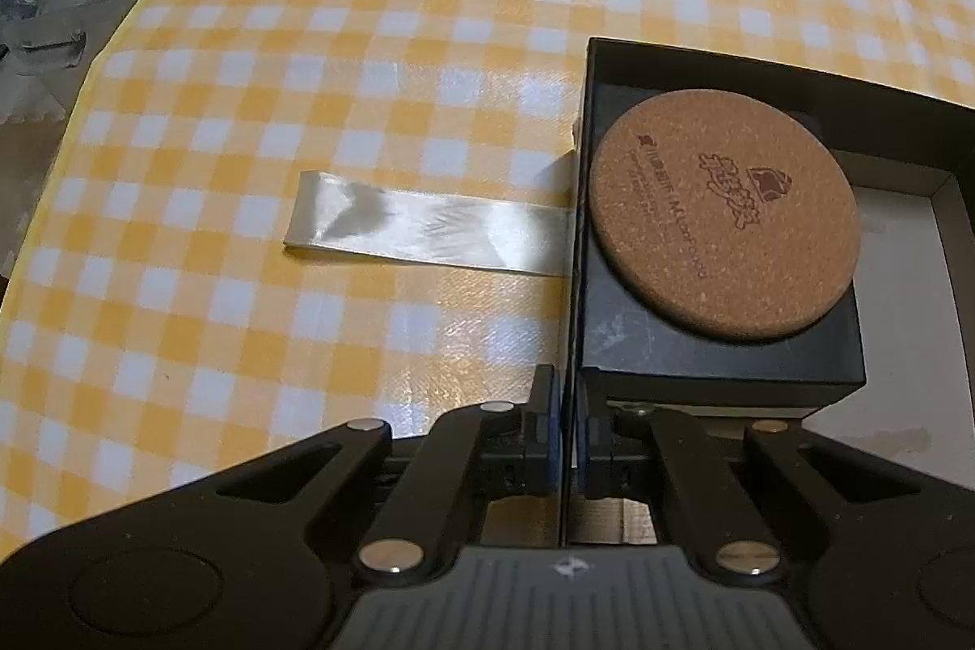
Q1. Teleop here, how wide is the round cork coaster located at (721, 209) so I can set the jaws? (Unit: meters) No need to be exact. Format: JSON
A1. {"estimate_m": 0.10}

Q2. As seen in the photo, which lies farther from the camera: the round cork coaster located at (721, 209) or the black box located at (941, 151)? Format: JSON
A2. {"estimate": "black box"}

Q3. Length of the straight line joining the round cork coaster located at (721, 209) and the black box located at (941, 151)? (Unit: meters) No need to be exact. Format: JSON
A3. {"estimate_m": 0.14}

